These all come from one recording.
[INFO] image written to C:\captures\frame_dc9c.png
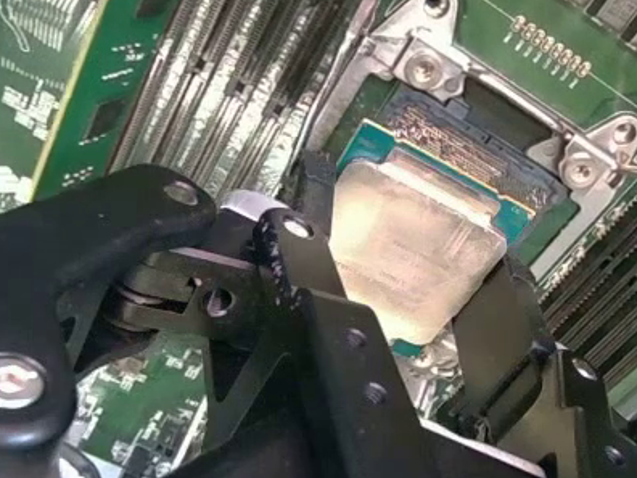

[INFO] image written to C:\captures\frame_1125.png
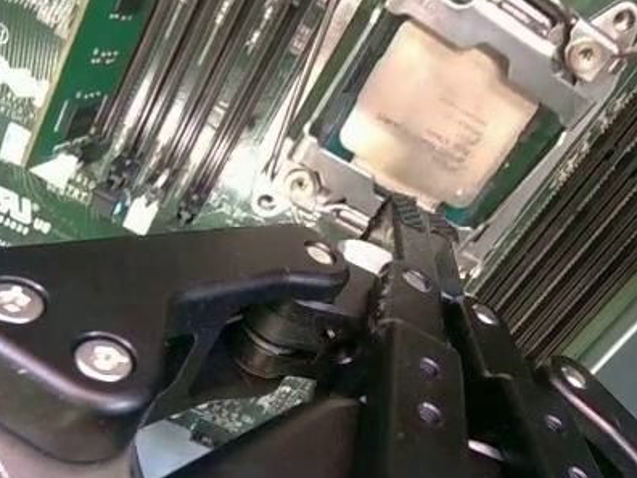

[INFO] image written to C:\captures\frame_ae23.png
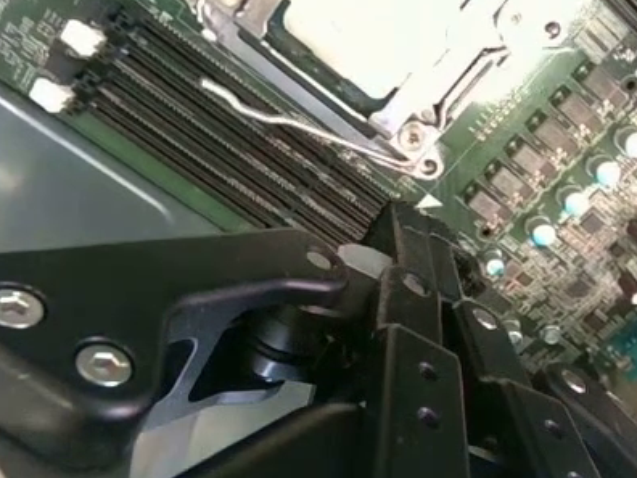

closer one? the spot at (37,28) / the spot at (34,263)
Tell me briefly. The spot at (34,263) is nearer.
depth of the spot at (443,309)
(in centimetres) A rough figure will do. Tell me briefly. Depth: 12 cm.
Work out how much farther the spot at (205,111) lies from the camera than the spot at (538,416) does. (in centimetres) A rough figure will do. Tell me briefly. 12 cm behind.
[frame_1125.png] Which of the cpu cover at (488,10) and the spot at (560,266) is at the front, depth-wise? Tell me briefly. Looks like the cpu cover at (488,10).
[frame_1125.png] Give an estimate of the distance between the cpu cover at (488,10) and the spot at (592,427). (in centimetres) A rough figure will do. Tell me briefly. Just about 10 cm.
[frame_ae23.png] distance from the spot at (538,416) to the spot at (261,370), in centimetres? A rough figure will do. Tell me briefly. Roughly 5 cm.
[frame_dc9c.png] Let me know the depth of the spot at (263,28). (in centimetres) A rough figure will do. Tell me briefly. Roughly 15 cm from the viewpoint.
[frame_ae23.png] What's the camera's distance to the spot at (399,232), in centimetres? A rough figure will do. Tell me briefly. Around 14 cm.
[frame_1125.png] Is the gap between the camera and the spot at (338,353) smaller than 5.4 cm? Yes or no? No.
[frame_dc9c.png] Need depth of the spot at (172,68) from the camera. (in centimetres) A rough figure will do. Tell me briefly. Maybe 15 cm.
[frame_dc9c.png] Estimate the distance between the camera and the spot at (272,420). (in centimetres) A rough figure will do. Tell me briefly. Depth: 8 cm.
